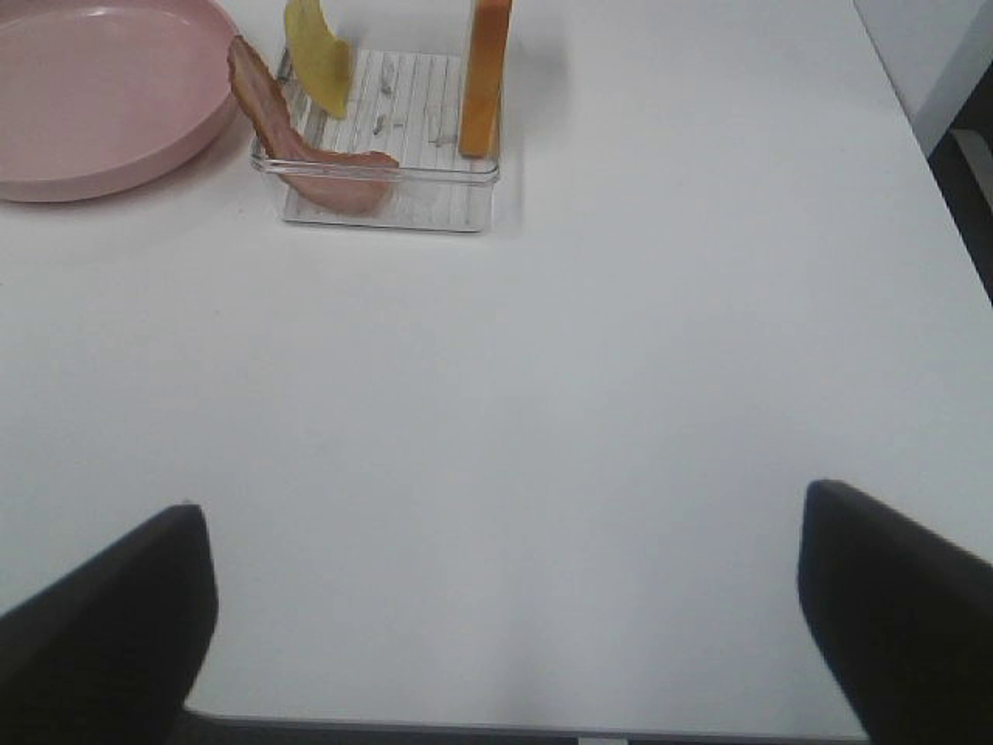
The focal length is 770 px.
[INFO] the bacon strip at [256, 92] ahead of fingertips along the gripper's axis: 33 cm
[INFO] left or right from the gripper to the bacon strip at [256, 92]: Left
